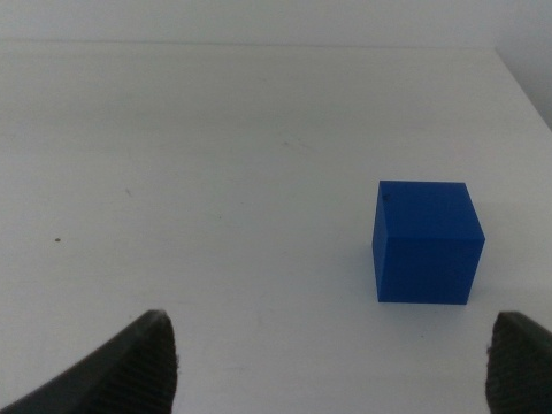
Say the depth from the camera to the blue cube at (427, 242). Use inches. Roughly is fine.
around 11 in

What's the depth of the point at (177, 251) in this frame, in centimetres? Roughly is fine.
around 34 cm

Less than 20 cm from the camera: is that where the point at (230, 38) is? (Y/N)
N

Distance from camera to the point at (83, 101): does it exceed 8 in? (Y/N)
Y

